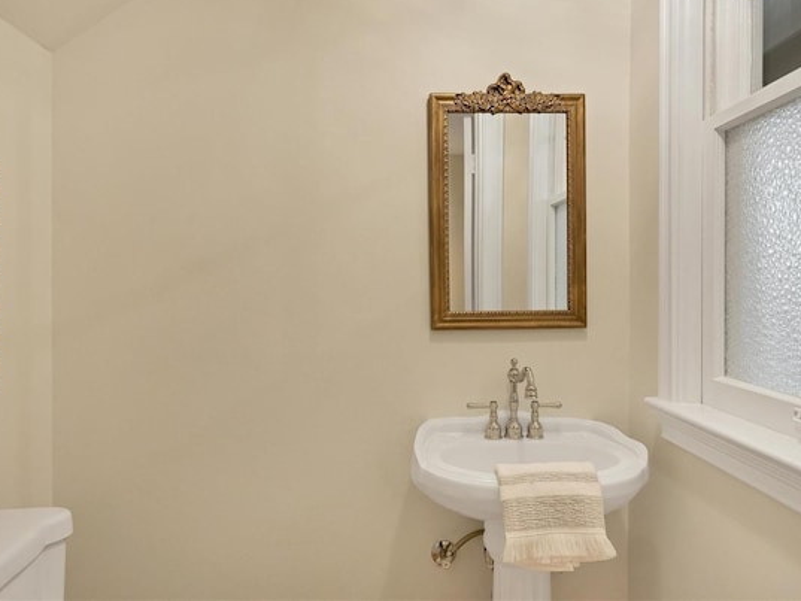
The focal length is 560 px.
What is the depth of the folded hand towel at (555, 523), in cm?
124.5
